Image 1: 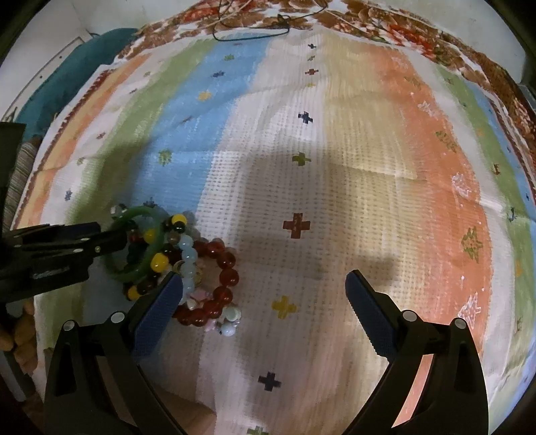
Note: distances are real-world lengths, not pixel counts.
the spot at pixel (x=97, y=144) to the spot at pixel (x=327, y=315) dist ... 380 mm
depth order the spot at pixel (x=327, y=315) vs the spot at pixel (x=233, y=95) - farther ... the spot at pixel (x=233, y=95)
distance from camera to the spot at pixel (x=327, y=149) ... 175 mm
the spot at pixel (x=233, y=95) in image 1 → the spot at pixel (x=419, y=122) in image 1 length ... 240 mm
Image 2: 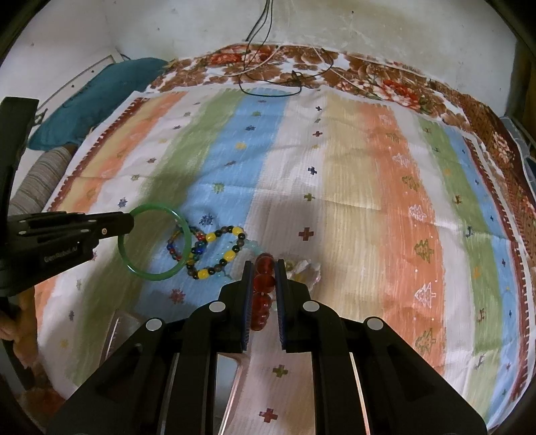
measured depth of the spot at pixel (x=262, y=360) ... 186 mm
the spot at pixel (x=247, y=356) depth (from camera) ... 189 mm
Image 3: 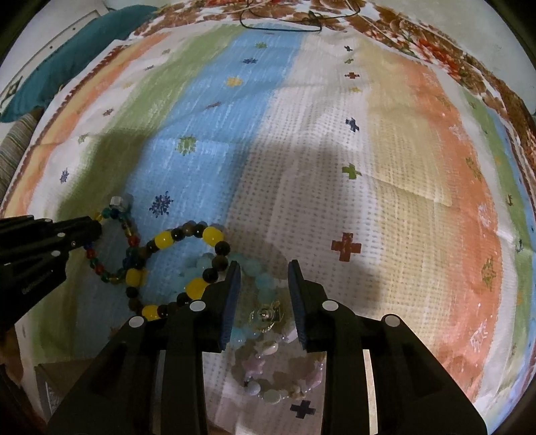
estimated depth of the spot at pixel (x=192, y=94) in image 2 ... 532 mm
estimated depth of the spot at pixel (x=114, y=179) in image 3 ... 161 mm
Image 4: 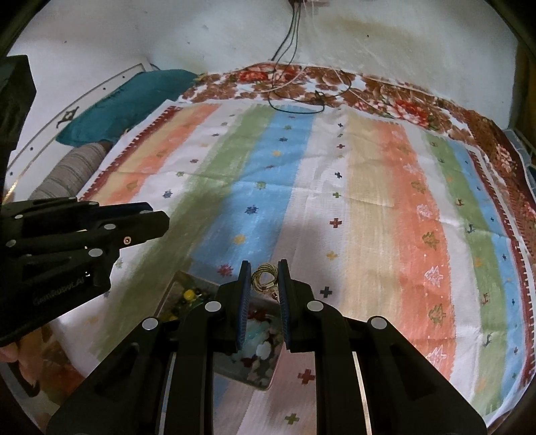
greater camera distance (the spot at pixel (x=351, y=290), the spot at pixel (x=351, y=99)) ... the spot at pixel (x=351, y=99)
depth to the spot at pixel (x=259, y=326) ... 226 mm
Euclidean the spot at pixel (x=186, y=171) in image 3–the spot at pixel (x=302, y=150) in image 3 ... 96 mm
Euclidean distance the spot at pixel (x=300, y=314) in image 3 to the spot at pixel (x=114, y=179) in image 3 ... 202 mm
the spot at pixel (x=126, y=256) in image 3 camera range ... 132 mm
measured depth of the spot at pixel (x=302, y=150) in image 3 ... 158 mm
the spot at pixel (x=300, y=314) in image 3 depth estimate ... 75 mm
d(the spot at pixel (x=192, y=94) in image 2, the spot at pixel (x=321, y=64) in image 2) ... 463 mm
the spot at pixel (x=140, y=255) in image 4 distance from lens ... 297 mm
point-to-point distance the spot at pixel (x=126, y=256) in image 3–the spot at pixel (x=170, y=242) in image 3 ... 43 mm
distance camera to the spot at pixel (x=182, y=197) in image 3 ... 149 mm
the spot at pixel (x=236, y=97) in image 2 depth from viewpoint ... 493 mm
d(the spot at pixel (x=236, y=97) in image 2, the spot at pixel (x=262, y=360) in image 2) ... 581 mm
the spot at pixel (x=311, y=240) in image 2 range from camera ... 260 mm
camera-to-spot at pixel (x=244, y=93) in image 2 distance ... 507 mm
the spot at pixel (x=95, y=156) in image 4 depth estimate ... 485 mm
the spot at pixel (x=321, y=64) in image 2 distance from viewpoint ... 569 mm
